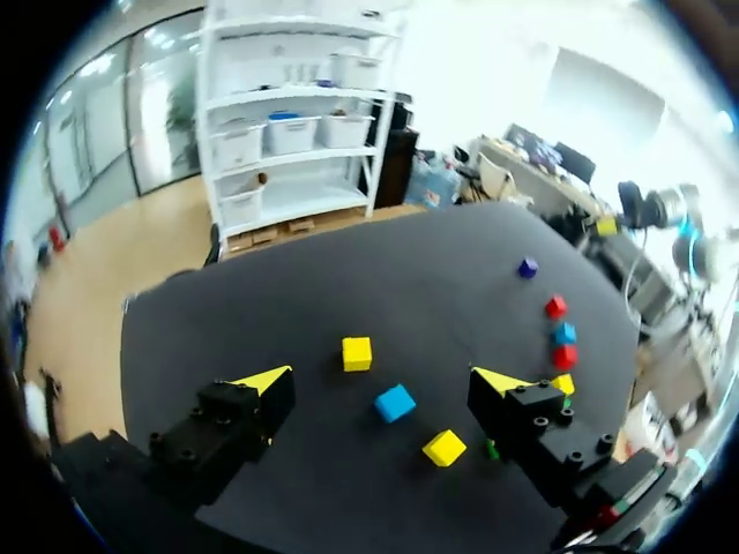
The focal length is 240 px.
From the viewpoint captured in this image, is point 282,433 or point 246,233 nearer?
point 282,433

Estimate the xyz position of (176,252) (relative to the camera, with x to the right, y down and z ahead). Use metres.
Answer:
(-1.519, -0.226, 1.322)

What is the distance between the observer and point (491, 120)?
7.711 ft

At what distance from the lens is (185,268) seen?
1.25 m

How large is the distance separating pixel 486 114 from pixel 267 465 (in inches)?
133.72

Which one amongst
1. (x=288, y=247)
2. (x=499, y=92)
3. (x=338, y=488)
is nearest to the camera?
(x=338, y=488)

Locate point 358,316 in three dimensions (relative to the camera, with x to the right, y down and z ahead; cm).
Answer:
(-3.1, 4.8, 33.7)

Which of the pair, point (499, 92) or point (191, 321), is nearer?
point (191, 321)

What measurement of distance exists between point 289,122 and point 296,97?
1.686ft

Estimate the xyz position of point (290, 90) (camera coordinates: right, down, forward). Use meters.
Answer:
(-0.498, -1.059, 0.960)

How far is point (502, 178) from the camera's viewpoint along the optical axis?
168.6cm

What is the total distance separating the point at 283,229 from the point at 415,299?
4.823 feet

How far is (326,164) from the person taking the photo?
1.86m

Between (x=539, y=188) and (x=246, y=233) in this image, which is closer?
(x=246, y=233)

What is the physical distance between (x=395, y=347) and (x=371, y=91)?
4.934 feet

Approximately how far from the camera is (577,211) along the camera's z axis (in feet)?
5.71

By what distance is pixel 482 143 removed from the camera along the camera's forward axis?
8.127 ft

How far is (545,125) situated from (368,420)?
373.9cm

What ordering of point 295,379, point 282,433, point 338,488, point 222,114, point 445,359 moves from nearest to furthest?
point 338,488 → point 282,433 → point 295,379 → point 445,359 → point 222,114

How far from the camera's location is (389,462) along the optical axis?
20.8 cm

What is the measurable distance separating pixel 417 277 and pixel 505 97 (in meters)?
3.29

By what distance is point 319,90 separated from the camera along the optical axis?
3.376 ft

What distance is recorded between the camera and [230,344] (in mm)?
267
